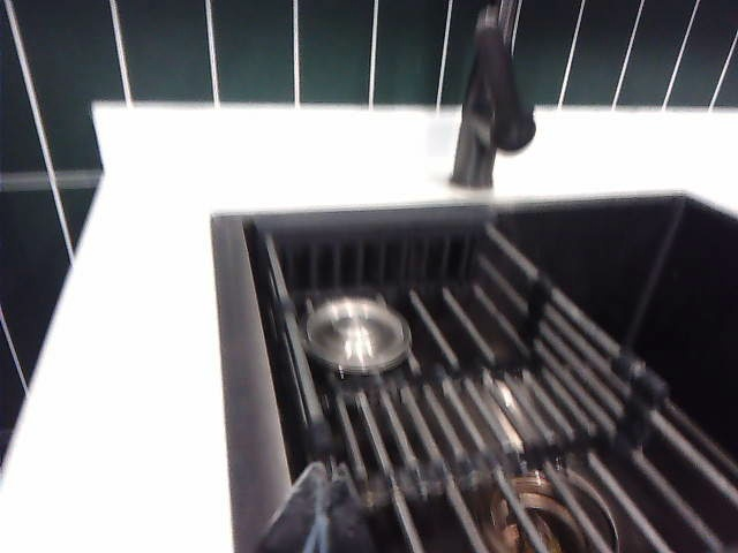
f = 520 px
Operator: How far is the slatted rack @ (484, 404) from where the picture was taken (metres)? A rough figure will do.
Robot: 0.35m.
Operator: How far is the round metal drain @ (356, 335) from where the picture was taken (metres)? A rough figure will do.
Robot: 0.39m.
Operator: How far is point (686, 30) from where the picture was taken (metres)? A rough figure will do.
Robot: 0.61m.
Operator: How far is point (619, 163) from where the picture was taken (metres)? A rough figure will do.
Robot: 0.65m.
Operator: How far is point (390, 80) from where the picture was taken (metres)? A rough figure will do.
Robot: 0.54m.
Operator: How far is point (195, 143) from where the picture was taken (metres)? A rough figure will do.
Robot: 0.51m.
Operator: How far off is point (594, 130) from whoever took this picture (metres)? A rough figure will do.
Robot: 0.63m.
